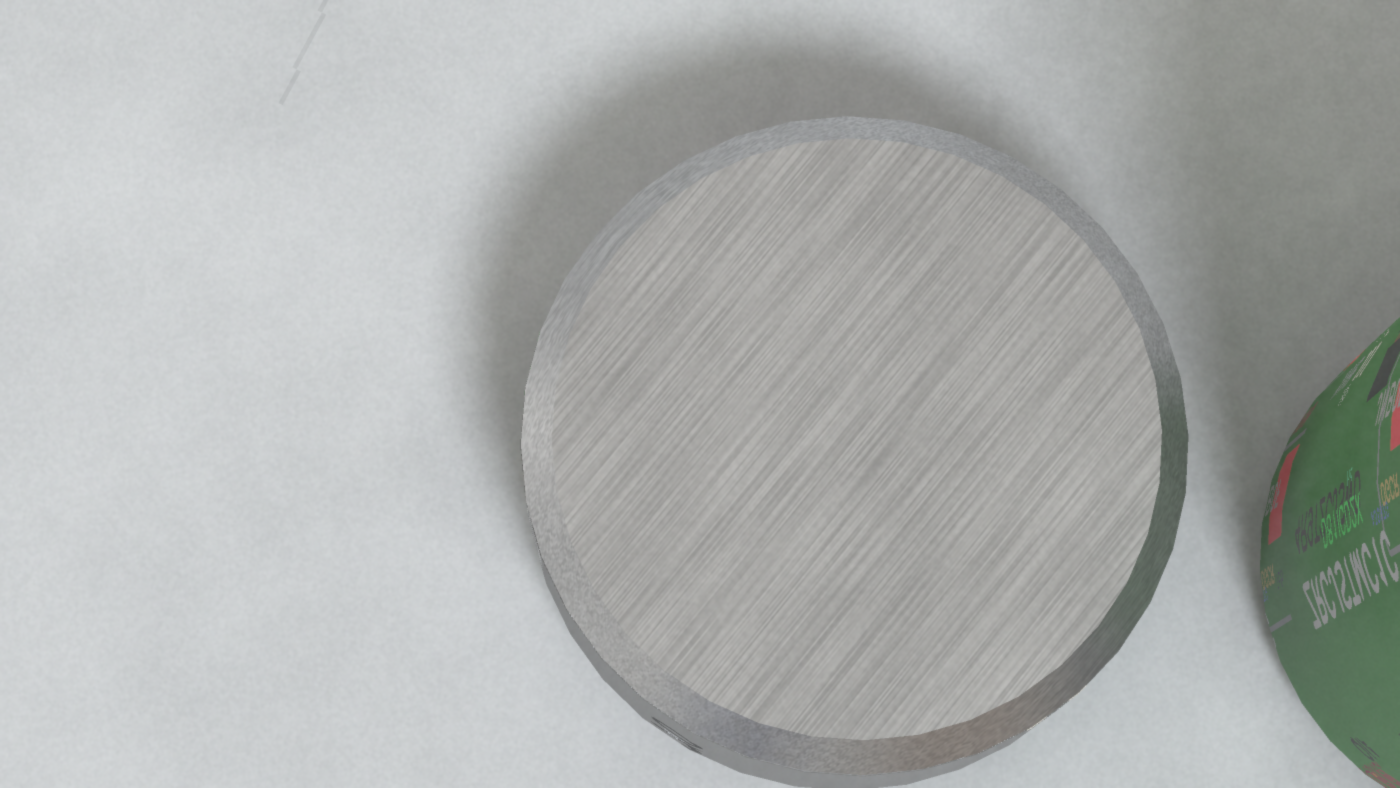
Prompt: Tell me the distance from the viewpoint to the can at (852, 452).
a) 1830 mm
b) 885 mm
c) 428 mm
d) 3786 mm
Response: c) 428 mm

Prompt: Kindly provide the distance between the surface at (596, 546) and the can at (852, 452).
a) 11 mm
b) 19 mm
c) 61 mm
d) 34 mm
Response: d) 34 mm

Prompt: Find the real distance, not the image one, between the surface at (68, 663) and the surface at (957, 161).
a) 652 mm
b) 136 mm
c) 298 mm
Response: b) 136 mm

